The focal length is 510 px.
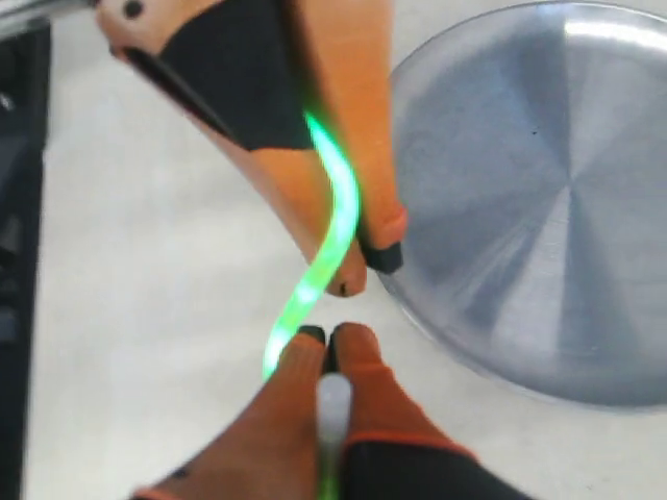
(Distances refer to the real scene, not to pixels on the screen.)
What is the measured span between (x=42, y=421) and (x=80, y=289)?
0.239 feet

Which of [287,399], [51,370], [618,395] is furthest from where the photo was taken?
[51,370]

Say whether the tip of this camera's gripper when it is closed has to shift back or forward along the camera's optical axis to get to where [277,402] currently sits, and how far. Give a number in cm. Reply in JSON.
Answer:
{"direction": "back", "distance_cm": 3.8}

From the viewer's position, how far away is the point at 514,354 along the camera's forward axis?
0.26 m

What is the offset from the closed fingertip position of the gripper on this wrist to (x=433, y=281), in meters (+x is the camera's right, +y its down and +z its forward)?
(0.054, -0.003, 0.152)

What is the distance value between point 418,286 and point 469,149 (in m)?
0.09

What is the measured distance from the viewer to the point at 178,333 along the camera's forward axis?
0.934ft

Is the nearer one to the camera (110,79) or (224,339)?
(224,339)

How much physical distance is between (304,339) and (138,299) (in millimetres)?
217

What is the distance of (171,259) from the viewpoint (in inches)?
11.93

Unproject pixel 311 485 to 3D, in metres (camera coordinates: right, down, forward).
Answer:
(-0.002, 0.030, 0.060)

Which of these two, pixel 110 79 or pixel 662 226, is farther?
pixel 110 79

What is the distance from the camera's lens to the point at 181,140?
0.34 metres

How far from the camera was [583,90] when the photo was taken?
0.31 metres

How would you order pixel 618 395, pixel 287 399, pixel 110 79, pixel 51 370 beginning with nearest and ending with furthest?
1. pixel 287 399
2. pixel 618 395
3. pixel 51 370
4. pixel 110 79

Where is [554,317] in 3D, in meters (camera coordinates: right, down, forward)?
(0.112, 0.045, 0.261)

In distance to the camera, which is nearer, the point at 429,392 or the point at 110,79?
the point at 429,392

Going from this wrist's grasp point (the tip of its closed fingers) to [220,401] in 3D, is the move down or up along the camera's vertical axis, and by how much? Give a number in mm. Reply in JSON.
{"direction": "down", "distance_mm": 58}

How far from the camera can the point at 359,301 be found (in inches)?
11.06

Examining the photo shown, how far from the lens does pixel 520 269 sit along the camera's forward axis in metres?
0.27

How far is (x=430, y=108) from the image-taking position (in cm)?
31.1

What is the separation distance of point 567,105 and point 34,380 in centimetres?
34.1

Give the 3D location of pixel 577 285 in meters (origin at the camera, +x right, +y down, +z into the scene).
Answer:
(0.126, 0.030, 0.266)

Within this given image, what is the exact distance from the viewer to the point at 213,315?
0.940ft

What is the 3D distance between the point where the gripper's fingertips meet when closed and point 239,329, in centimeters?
17.1

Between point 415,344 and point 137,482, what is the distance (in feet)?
0.51
